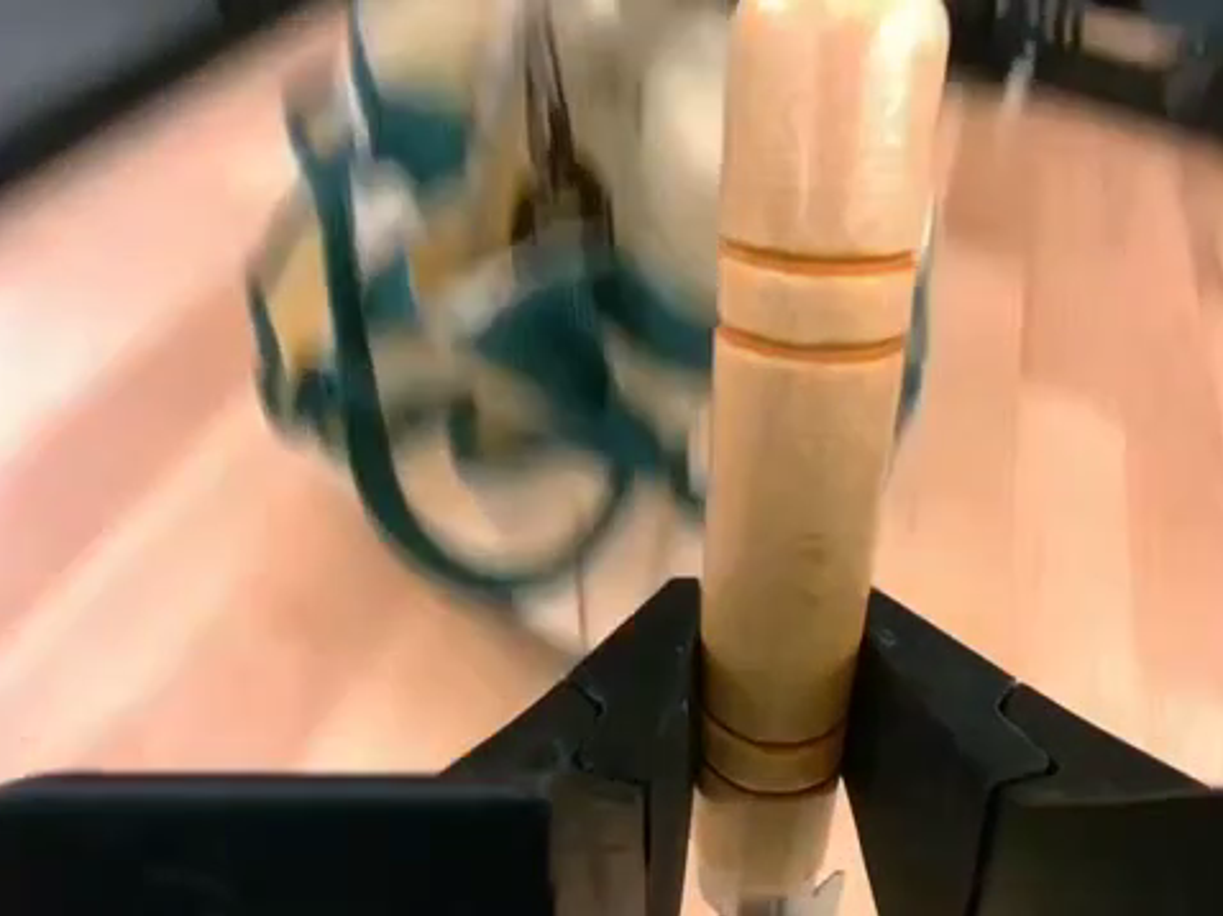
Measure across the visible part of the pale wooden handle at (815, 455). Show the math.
True size ≈ 1.7 cm
Edges: (710, 447), (891, 461)
Apparent size = √((891 − 710)² + (461 − 447)²) = 182 px
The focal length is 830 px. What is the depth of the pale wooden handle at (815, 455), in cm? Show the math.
Depth = focal length × true size / apparent size = 830 × 1.7 / 182 = 7.8 cm
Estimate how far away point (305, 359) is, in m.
0.187
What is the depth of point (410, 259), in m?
0.176
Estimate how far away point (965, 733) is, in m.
0.065
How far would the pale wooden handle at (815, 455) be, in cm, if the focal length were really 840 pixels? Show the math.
Depth = focal length × true size / apparent size = 840 × 1.7 / 182 = 7.8 cm
